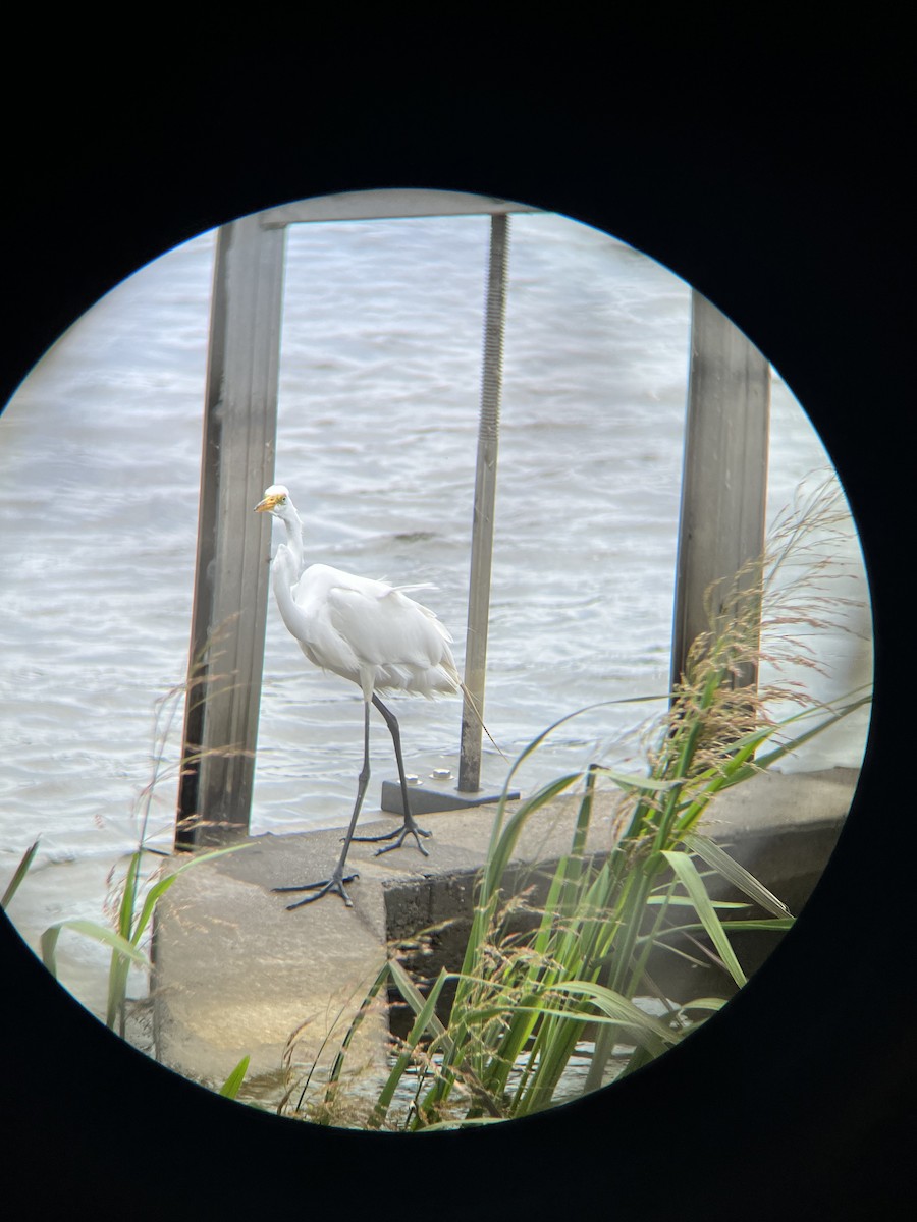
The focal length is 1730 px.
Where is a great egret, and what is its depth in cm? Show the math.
Pixel: (361, 656)
Opposite edges: (280, 484), (397, 847)
Span in pixels = √((397 - 280)² + (847 - 484)²) = 381 px
Actual span ≈ 88.6 cm
Depth = focal length · actual span / span in pixels = 1730 · 88.6 / 381 = 402.3 cm
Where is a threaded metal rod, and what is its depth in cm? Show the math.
Pixel: (483, 511)
Opposite edges: (469, 789), (502, 213)
Span in pixels = √((502 - 469)² + (789 - 213)²) = 577 px
Actual span ≈ 135.2 cm
Depth = focal length · actual span / span in pixels = 1730 · 135.2 / 577 = 405.4 cm
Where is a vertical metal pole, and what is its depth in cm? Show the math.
Pixel: (230, 534)
Opposite edges: (210, 842), (255, 216)
Span in pixels = √((255 - 210)² + (842 - 216)²) = 628 px
Actual span ≈ 145.9 cm
Depth = focal length · actual span / span in pixels = 1730 · 145.9 / 628 = 401.9 cm
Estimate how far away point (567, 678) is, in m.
4.027
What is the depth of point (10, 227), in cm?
402.7
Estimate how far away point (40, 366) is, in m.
4.029
